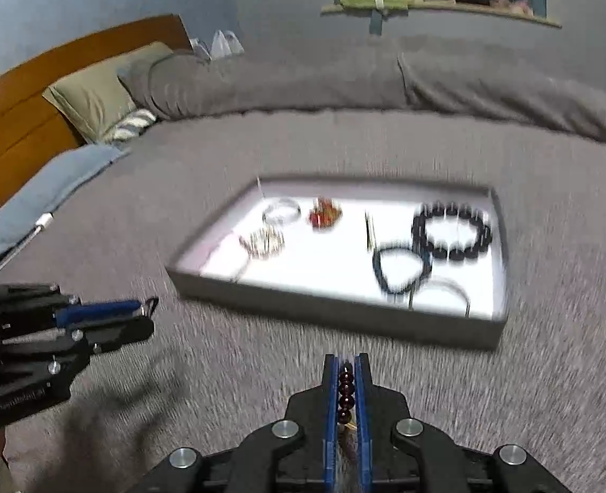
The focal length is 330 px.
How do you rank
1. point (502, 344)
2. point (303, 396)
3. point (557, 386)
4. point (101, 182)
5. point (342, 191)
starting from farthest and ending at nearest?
point (101, 182), point (342, 191), point (502, 344), point (557, 386), point (303, 396)

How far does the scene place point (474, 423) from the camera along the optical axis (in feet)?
0.51

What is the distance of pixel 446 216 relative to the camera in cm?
32.4

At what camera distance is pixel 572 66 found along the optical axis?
136.1cm

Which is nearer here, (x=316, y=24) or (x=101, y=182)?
(x=101, y=182)

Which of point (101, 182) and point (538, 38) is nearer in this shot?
point (101, 182)

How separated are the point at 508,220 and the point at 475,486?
1.067ft

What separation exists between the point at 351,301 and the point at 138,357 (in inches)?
7.67

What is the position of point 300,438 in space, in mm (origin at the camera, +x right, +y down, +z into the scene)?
(-2, 48, 73)

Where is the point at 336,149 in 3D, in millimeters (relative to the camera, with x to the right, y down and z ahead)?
(54, -166, 543)

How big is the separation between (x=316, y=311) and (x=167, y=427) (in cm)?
14.1

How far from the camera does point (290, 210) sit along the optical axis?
1.314 feet

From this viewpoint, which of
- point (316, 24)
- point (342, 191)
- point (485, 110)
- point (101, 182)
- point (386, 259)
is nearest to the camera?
point (386, 259)

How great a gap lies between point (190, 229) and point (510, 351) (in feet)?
1.29

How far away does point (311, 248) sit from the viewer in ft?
1.09

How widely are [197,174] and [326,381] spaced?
1.854 feet

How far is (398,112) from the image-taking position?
2.209ft

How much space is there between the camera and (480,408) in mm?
161

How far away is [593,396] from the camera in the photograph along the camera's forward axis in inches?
5.28

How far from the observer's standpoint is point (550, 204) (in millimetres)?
315

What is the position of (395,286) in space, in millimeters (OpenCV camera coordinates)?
(77, 32, 264)

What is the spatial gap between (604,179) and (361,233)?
421mm

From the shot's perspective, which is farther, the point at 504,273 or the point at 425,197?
the point at 425,197
